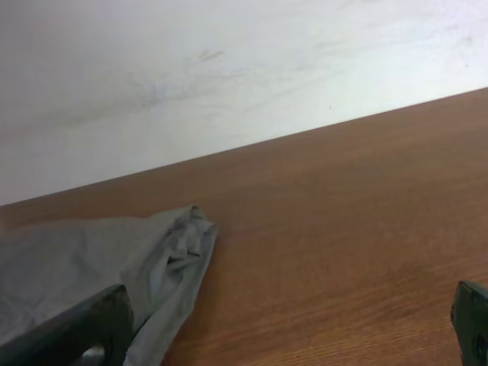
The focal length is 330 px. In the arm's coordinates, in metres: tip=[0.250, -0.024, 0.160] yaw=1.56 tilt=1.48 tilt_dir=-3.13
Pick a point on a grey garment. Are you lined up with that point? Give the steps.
Grey garment: pixel (157, 266)
Spot straight below the gripper: below the image
Gap right in the image ≈ -0.153 m
Gap up in the image ≈ 0.155 m
Image right, in the arm's axes = (cos(yaw), sin(yaw)) = (cos(1.56), sin(1.56)) = (0.011, 1.000)
Image up, in the arm's axes = (-sin(yaw), cos(yaw)) = (-1.000, 0.011)
Move = gap right × image right + gap up × image up = -0.153 × (0.011, 1.000) + 0.155 × (-1.000, 0.011) = (-0.157, -0.151) m
Goal = tip + move = (0.250, -0.024) + (-0.157, -0.151) = (0.093, -0.175) m
Distance to move = √((-0.157)² + (-0.151)²) = 0.218 m
Lined up (within 0.02 m)? 0.218 ≥ 0.02, so no
